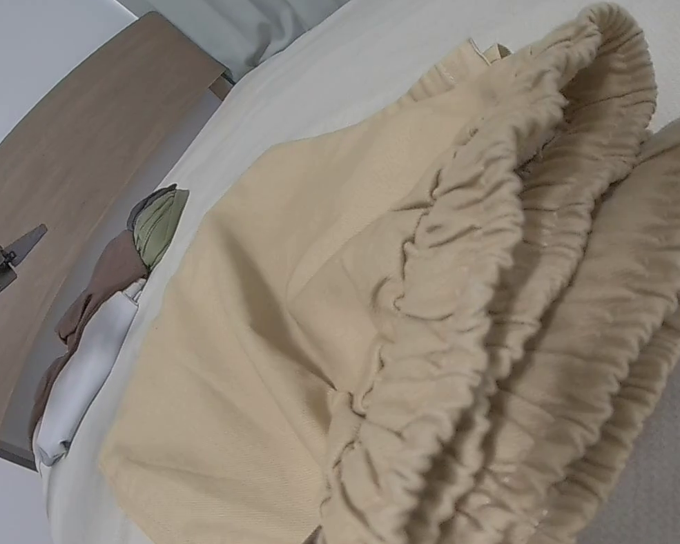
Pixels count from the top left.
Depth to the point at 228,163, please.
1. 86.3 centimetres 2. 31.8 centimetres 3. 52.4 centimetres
3.
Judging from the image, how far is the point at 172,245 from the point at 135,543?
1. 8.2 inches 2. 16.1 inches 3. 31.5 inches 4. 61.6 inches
2.
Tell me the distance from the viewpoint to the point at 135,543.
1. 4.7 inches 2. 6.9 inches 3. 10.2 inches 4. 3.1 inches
2.
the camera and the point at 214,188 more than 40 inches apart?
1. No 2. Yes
1.
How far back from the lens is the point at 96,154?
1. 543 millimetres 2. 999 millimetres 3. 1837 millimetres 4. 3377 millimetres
2.
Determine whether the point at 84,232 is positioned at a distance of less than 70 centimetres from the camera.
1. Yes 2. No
2.
